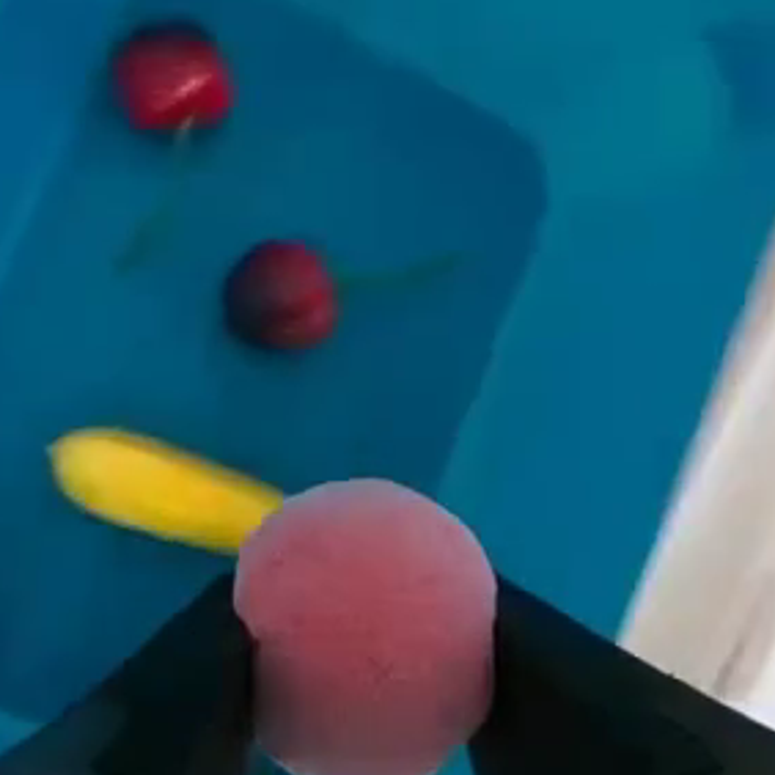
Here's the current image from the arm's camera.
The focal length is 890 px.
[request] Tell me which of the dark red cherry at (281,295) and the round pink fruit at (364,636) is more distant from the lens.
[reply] dark red cherry
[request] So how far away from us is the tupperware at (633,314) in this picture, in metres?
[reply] 0.170
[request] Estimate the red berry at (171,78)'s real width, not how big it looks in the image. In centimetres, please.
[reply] 2.2
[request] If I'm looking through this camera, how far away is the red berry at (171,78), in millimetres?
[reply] 168
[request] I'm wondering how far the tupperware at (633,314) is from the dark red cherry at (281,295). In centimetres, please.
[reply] 6.8
